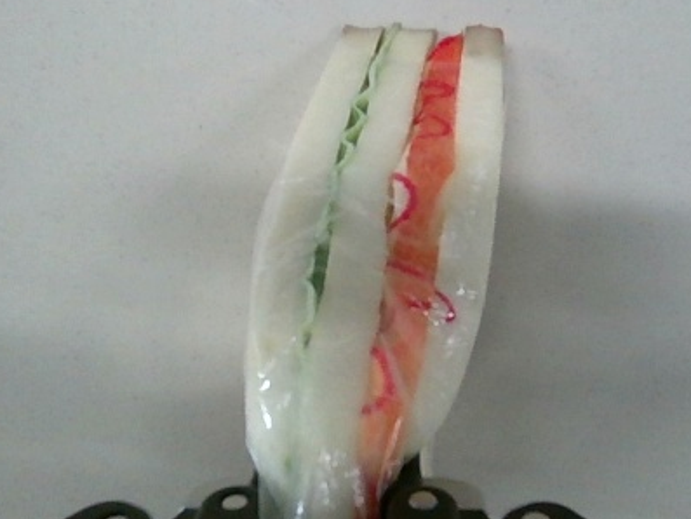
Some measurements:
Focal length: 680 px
Which has the lower depth value, the tray floor at (51, 152) or the sandwich at (382, 274)? Answer in a sentence.
The sandwich is nearer the lens.
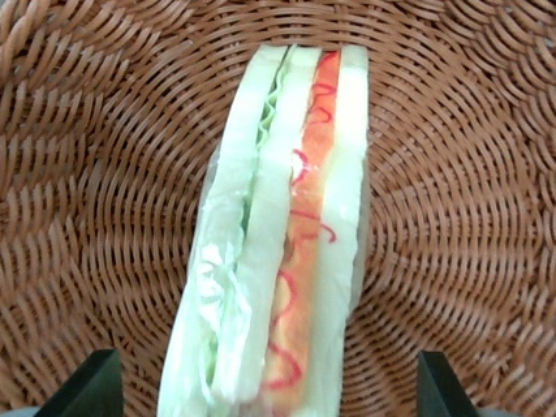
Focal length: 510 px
Which has the lower depth value, point (186, 84) or the sandwich at (276, 283)? Answer in a sentence.
The sandwich at (276, 283) is nearer the lens.
